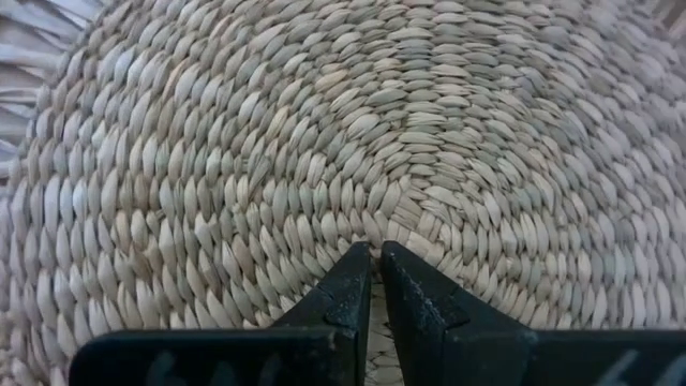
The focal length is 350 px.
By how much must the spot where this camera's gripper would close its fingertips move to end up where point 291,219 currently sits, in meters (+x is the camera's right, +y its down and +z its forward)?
(-0.028, -0.012, 0.002)

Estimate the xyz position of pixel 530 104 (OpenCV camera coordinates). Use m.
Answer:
(0.063, -0.031, 0.117)

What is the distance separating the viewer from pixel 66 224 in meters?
0.104

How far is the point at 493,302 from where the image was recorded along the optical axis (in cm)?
11.0

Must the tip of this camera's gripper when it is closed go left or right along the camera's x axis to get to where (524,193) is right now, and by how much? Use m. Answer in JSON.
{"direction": "right", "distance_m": 0.049}

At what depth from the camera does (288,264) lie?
4.36 inches

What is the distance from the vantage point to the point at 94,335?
4.04 inches

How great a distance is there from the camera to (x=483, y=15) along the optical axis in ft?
0.389

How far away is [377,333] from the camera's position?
0.347 ft

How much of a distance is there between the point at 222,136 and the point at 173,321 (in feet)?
0.195

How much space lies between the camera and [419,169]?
117 mm

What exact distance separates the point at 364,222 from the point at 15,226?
0.341 ft

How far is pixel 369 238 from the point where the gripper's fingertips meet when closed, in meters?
0.007

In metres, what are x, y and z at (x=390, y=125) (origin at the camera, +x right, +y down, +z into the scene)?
(0.015, -0.024, 0.117)

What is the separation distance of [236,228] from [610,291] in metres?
0.122

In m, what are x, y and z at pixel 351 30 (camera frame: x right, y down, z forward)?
(0.002, -0.056, 0.118)

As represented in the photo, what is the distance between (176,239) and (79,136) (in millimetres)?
44

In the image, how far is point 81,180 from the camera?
0.346ft

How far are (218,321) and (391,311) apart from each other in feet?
0.179

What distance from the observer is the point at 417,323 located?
0.230 ft

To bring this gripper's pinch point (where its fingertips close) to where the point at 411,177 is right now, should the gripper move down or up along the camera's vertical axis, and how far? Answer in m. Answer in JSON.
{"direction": "up", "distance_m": 0.025}

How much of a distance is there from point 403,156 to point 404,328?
0.058m
